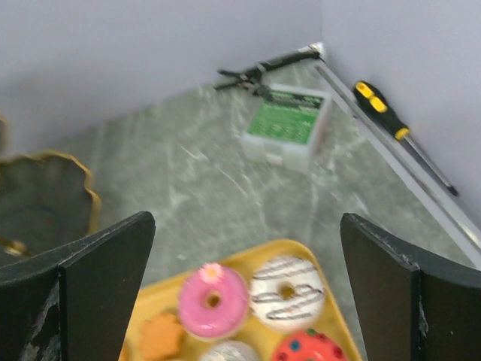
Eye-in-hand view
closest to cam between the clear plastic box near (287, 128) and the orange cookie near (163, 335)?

The orange cookie is nearer.

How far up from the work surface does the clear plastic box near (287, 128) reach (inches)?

It stands 1.7 inches high.

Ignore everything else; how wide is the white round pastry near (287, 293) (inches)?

2.6 inches wide.

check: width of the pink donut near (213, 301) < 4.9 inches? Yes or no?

yes

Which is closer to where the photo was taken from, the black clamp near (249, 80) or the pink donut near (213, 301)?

The pink donut, it seems.

